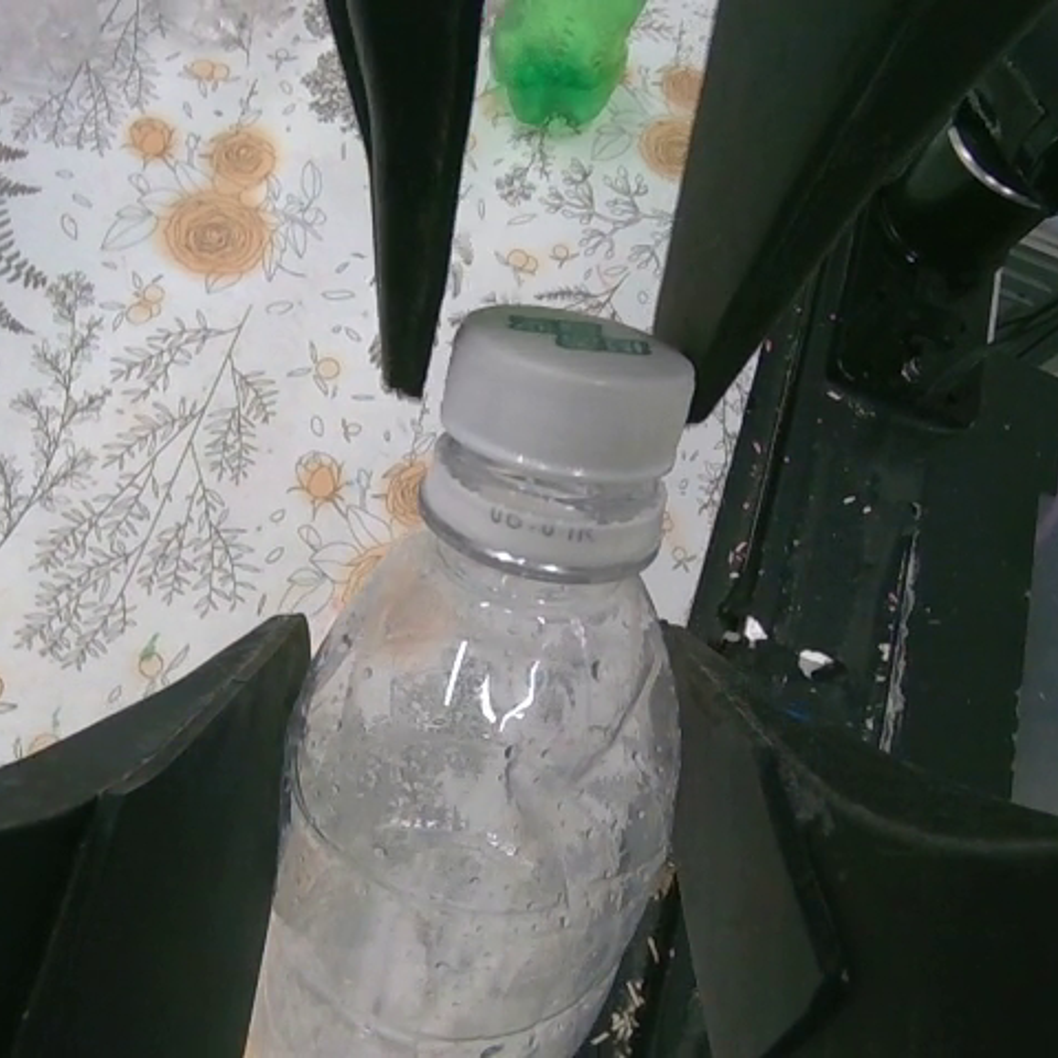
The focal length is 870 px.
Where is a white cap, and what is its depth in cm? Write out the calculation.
Location: (560, 395)
Edge pixels: (448, 366), (683, 425)
Apparent size = sqrt((683 - 448)^2 + (425 - 366)^2) = 242 px
Actual size ≈ 2.8 cm
Distance from the camera = focal length * actual size / apparent size = 870 * 2.8 / 242 = 10.1 cm
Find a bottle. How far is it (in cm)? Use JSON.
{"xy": [483, 759], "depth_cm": 10.7}
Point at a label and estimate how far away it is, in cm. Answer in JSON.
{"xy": [585, 336], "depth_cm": 10.5}
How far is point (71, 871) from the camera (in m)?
0.067
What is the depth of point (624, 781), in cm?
11.3
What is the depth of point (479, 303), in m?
0.367
